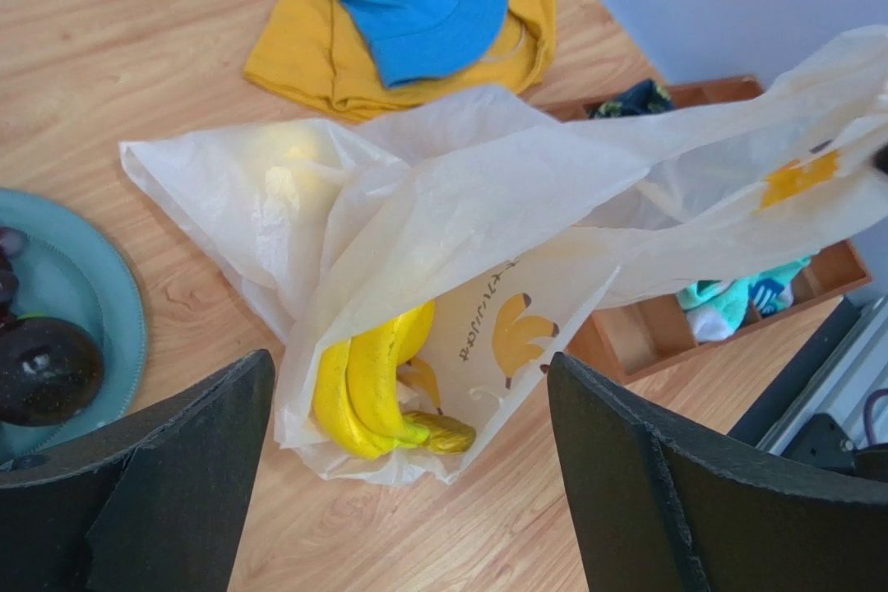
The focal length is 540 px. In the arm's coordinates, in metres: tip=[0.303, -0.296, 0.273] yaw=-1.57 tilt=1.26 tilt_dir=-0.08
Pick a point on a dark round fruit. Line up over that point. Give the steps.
Dark round fruit: pixel (41, 367)
Going straight down, the gripper lands at: (327, 443)
Gap right in the image ≈ -0.164 m
Gap up in the image ≈ 0.034 m
Image right, in the arm's axes = (cos(yaw), sin(yaw)) = (cos(-1.57), sin(-1.57)) = (0.001, -1.000)
Image up, in the arm's axes = (-sin(yaw), cos(yaw)) = (1.000, 0.001)
Move = gap right × image right + gap up × image up = -0.164 × (0.001, -1.000) + 0.034 × (1.000, 0.001) = (0.034, 0.164) m
New position = tip + move = (0.303, -0.296) + (0.034, 0.164) = (0.337, -0.132) m
Length of the move = √(0.034² + 0.164²) = 0.167 m
Lined up already (within 0.02 m)? 0.167 ≥ 0.02, so no
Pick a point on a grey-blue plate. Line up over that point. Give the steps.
Grey-blue plate: pixel (78, 289)
Going straight down, the gripper lands at: (327, 443)
Gap right in the image ≈ -0.173 m
Gap up in the image ≈ 0.101 m
Image right, in the arm's axes = (cos(yaw), sin(yaw)) = (cos(-1.57), sin(-1.57)) = (0.001, -1.000)
Image up, in the arm's axes = (-sin(yaw), cos(yaw)) = (1.000, 0.001)
Move = gap right × image right + gap up × image up = -0.173 × (0.001, -1.000) + 0.101 × (1.000, 0.001) = (0.101, 0.173) m
New position = tip + move = (0.303, -0.296) + (0.101, 0.173) = (0.404, -0.123) m
Length of the move = √(0.101² + 0.173²) = 0.200 m
Lined up already (within 0.02 m)? 0.200 ≥ 0.02, so no
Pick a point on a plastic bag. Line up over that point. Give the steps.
Plastic bag: pixel (498, 210)
Going straight down, the gripper lands at: (327, 443)
Gap right in the image ≈ 0.058 m
Gap up in the image ≈ 0.097 m
Image right, in the arm's axes = (cos(yaw), sin(yaw)) = (cos(-1.57), sin(-1.57)) = (0.001, -1.000)
Image up, in the arm's axes = (-sin(yaw), cos(yaw)) = (1.000, 0.001)
Move = gap right × image right + gap up × image up = 0.058 × (0.001, -1.000) + 0.097 × (1.000, 0.001) = (0.097, -0.058) m
New position = tip + move = (0.303, -0.296) + (0.097, -0.058) = (0.400, -0.354) m
Length of the move = √(0.097² + (-0.058)²) = 0.113 m
Lined up already (within 0.02 m)? 0.113 ≥ 0.02, so no
